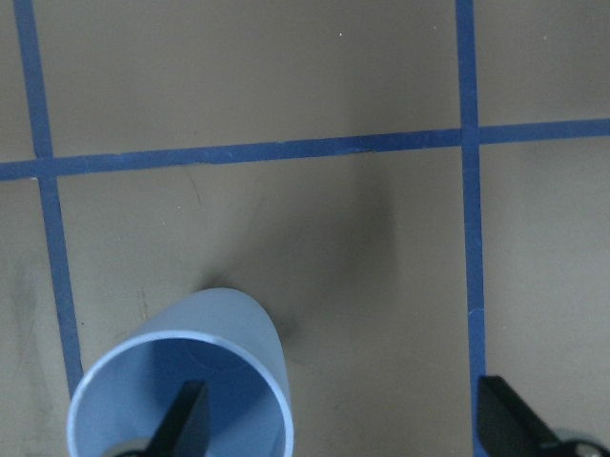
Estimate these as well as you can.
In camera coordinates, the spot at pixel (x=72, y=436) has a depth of 15 cm.
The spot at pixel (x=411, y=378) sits 26 cm from the camera.
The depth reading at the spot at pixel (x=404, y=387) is 26 cm.
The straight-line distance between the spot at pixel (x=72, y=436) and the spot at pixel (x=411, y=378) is 18 cm.
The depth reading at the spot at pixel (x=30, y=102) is 23 cm.
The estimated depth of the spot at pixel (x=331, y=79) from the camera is 24 cm.
